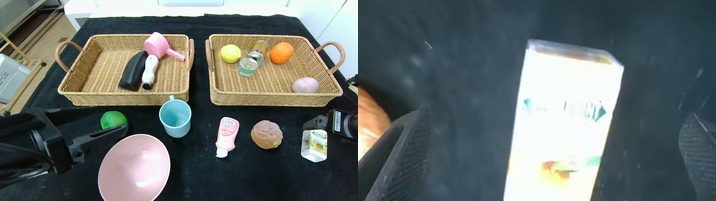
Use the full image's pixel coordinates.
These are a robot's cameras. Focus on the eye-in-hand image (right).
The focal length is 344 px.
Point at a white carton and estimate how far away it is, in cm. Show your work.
Pixel: (562, 131)
Endpoints: (515, 125), (606, 141)
Apparent span = sqrt((606 - 515)**2 + (141 - 125)**2) = 92 px
Physical span ~ 3.9 cm
Depth = focal length * physical span / apparent span = 344 * 3.9 / 92 = 14.6 cm
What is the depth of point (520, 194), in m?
0.157
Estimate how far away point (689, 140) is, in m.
0.121
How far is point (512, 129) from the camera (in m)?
0.190
